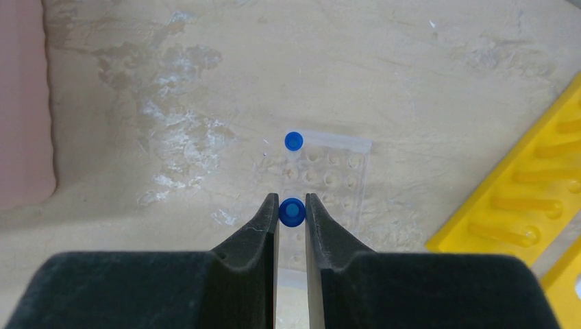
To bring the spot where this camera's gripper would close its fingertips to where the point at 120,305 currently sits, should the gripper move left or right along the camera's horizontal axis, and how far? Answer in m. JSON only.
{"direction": "left", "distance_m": 0.017}

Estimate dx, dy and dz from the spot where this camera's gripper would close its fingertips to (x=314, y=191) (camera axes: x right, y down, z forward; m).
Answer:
(0.019, 0.006, 0.136)

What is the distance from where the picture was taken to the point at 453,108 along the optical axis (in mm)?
292

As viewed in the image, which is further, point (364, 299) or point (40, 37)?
point (40, 37)

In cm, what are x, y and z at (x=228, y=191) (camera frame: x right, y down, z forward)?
(-6.5, 2.1, 28.7)

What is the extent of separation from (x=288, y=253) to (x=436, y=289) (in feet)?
0.845

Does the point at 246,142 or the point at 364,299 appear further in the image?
the point at 246,142

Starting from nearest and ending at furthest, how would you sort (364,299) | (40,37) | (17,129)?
(364,299) < (17,129) < (40,37)

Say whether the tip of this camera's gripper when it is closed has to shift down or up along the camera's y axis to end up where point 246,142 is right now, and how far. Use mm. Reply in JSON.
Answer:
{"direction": "up", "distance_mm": 42}

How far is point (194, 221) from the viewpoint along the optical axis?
285 millimetres

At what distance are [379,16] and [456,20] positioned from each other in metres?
0.079

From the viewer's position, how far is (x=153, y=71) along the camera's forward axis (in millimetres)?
300

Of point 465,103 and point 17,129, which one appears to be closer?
point 17,129

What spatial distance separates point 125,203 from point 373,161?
244 mm

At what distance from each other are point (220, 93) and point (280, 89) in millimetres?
60

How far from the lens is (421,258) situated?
34mm

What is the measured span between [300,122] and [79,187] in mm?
227

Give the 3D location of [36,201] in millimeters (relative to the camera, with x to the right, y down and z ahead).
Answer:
(-239, 30, 271)

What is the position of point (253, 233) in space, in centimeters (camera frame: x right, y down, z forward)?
(-1.3, 2.0, 9.4)

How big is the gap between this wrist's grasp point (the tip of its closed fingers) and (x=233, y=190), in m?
0.150

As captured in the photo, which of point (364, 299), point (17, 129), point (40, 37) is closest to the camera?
point (364, 299)

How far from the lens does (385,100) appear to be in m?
0.294

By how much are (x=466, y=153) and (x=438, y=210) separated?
0.206ft

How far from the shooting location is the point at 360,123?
0.959 feet

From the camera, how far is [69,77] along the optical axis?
0.300 metres

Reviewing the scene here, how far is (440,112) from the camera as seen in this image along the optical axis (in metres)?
0.292

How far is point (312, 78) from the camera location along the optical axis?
297mm
